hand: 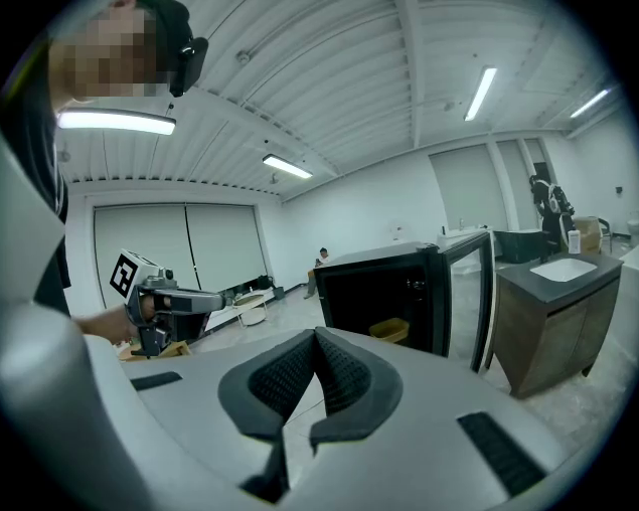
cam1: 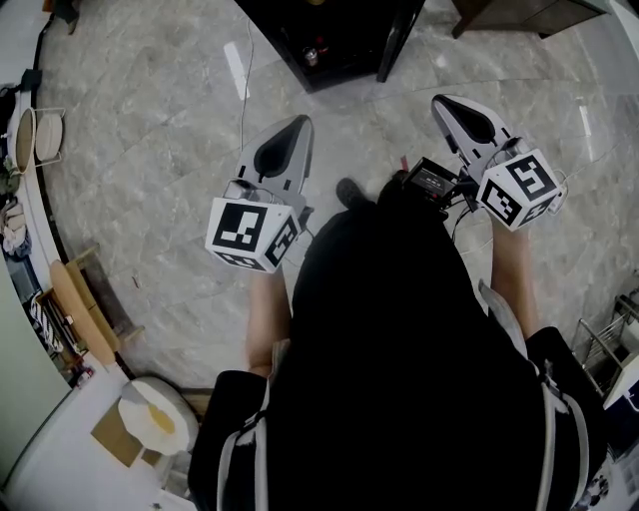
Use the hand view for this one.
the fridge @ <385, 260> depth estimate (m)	0.41
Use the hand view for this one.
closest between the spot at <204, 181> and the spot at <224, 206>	spot at <204, 181>
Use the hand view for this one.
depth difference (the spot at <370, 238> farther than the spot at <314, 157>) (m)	0.89
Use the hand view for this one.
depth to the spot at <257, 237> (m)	3.95
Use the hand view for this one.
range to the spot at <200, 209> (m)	2.70
